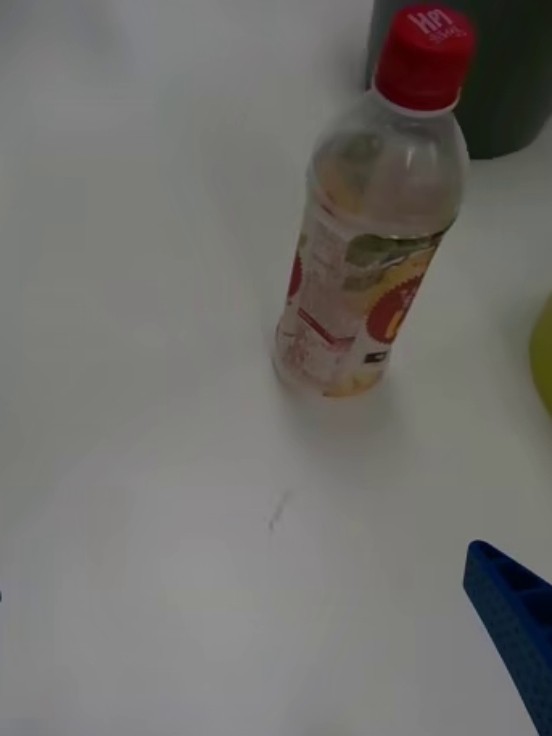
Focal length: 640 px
From the viewpoint of this photo, the spot at pixel x=541, y=379 is 0.401 metres away.
The spot at pixel x=288, y=239 and the spot at pixel x=306, y=16 differ in depth, and the closer of them is the spot at pixel x=288, y=239.
The spot at pixel x=55, y=334 appears at a camera distance of 0.383 metres.
Between the spot at pixel x=102, y=70 and the spot at pixel x=417, y=376, the one that comes first in depth is the spot at pixel x=417, y=376.
